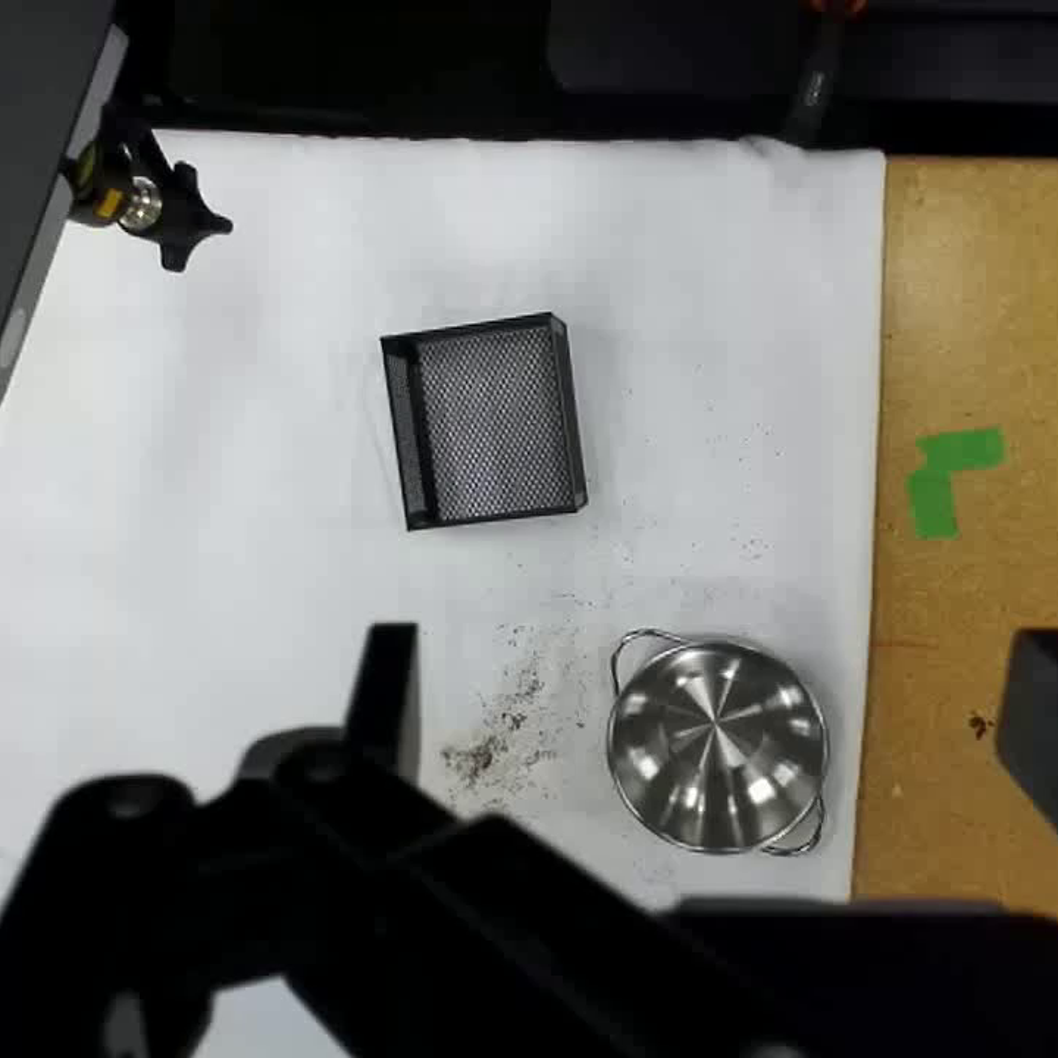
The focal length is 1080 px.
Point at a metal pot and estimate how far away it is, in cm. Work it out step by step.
Pixel: (716, 748)
Edges: (607, 738), (827, 749)
Size in the image = sqrt((827 - 607)^2 + (749 - 738)^2) = 220 px
Physical size: about 12.7 cm
Depth = focal length * physical size / size in the image = 1080 * 12.7 / 220 = 62.3 cm
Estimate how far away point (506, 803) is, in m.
0.68
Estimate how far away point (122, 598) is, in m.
0.70
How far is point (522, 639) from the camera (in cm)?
66.6
